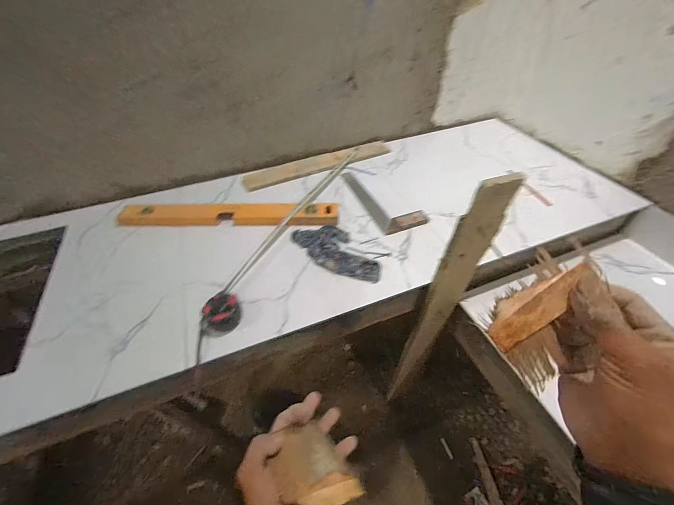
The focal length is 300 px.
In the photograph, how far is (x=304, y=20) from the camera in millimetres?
772

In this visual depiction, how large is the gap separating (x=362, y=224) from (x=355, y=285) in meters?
0.193

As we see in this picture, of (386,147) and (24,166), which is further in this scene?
(386,147)

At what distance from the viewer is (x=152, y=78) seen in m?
0.731

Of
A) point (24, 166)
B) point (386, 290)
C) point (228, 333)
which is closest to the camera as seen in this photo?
point (228, 333)

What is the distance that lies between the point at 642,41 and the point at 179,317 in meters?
1.282

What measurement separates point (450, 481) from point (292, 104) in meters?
1.436

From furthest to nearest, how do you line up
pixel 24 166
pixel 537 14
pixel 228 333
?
pixel 537 14 → pixel 24 166 → pixel 228 333

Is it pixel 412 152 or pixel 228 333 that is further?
pixel 412 152

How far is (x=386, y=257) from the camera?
69.8 centimetres

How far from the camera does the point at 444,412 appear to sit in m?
1.238

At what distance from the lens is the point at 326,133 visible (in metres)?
0.982

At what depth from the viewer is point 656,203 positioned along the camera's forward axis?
2.679 ft

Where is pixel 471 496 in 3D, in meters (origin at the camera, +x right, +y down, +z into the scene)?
(0.486, 0.880, 1.078)

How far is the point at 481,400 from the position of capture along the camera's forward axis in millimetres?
1215

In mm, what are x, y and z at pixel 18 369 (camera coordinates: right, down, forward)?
(-597, 220, 562)

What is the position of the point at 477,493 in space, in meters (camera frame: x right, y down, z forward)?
(0.509, 0.870, 1.082)

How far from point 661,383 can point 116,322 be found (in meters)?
0.796

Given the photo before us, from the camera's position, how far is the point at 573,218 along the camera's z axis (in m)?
0.796

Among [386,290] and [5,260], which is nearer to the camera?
[386,290]

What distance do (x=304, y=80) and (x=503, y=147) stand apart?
0.688 meters

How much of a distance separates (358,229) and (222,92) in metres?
0.531

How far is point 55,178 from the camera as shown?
2.664 feet
